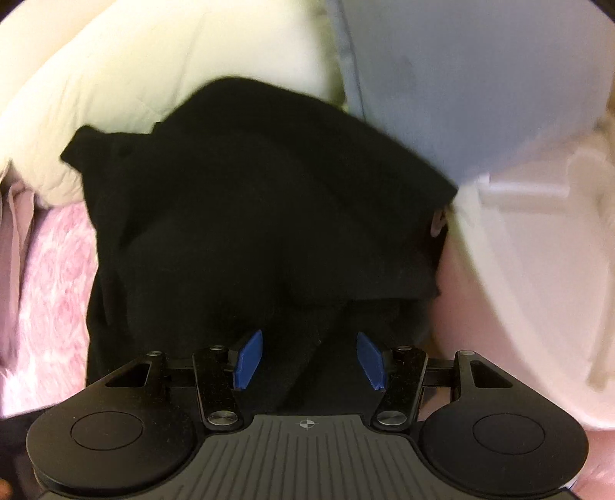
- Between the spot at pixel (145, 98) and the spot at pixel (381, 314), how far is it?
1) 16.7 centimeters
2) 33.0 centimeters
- 2
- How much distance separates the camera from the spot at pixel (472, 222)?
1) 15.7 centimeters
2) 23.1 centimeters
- 2
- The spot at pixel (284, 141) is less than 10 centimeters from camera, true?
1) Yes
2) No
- 2
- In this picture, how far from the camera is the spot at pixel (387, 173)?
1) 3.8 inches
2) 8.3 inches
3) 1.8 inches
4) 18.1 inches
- 2
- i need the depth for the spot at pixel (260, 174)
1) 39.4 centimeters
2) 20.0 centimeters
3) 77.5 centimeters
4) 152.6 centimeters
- 2
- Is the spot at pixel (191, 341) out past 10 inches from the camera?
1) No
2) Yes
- 1
